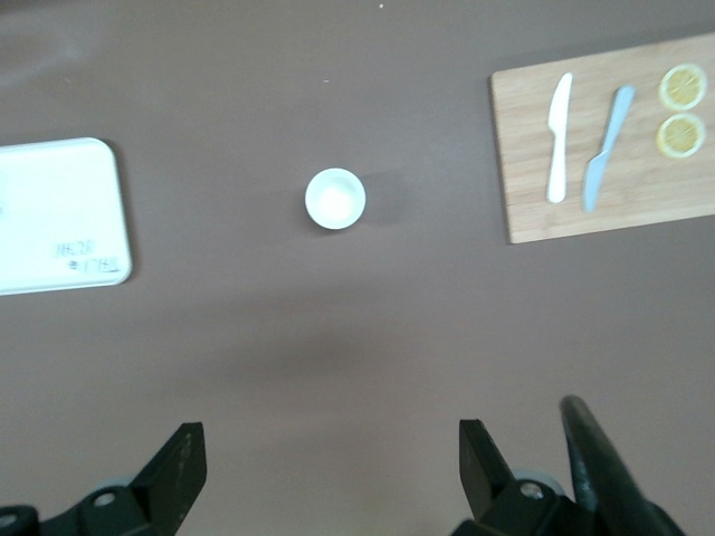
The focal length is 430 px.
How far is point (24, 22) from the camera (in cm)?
62.3
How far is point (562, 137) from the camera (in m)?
0.594
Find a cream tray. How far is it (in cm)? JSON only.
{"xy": [56, 190], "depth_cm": 65.1}
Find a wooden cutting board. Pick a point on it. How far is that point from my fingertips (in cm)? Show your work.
Where the fingertips would meet: pixel (331, 427), depth ≈ 16.4 cm
Wooden cutting board: pixel (526, 155), depth ≈ 60.0 cm
Forward = object depth − fingertip depth = 60.0 − 16.4 = 43.6 cm
Right of the fingertips ≈ 24.3 cm
Down from the fingertips ≈ -21.9 cm
Distance = √(forward² + right² + down²) = √(43.6² + 24.3² + (-21.9)²) = 54.5 cm
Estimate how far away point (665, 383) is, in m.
0.643
